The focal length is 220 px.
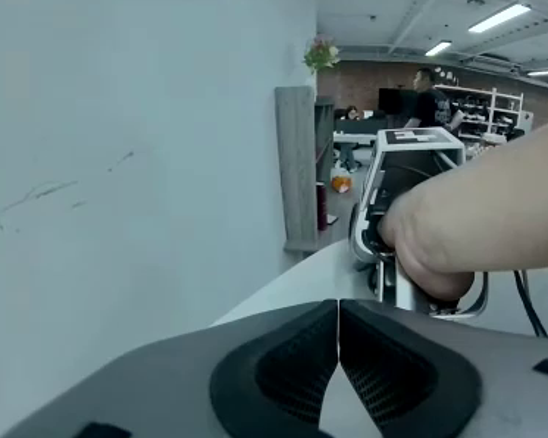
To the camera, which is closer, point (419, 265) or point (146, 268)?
point (419, 265)

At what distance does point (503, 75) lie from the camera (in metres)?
2.702

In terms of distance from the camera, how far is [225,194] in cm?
50.0

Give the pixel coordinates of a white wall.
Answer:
(87, 112)

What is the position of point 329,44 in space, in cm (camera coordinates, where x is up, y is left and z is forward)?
(73.8, -19.6, 74.8)

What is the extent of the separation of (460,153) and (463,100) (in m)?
5.775

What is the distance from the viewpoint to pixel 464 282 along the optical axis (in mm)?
111

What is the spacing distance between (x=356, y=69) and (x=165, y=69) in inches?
220.16

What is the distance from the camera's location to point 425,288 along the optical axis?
0.125 meters

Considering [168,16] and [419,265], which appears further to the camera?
[168,16]

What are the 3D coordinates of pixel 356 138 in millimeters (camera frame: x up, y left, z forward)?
(1368, -1359, 3408)

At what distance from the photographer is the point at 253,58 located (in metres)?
0.519

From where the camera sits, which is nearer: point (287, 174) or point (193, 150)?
point (193, 150)

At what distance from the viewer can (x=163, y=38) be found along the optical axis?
0.854 ft

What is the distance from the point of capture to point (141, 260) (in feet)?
0.978

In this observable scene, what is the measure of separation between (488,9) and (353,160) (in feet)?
11.734

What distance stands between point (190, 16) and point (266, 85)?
37.3 cm

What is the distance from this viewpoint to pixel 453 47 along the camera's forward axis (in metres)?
2.973
